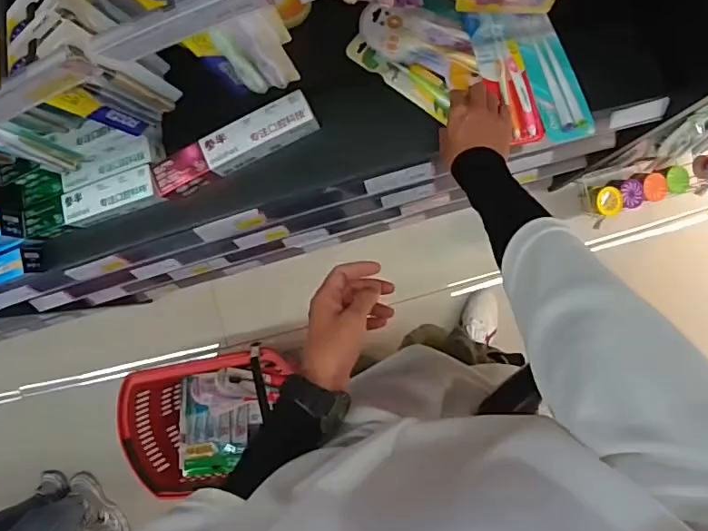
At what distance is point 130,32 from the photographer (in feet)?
0.816

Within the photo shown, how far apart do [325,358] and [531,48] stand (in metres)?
0.503

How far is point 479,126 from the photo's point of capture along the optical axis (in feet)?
2.017

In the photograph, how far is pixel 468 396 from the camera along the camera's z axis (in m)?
0.512

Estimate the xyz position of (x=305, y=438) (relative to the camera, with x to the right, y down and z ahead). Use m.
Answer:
(-0.043, 0.155, 0.486)

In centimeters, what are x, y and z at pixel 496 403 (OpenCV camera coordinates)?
(13.2, 12.7, 49.5)

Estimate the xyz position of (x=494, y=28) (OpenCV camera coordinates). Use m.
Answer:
(0.193, -0.318, 0.692)

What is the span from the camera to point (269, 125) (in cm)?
69.2

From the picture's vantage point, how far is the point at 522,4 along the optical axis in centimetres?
43.8

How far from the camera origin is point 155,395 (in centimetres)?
131.9

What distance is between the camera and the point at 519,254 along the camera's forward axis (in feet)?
1.409

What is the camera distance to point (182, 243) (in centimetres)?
77.2

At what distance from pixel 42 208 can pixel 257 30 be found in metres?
0.514

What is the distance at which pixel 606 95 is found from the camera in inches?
27.01
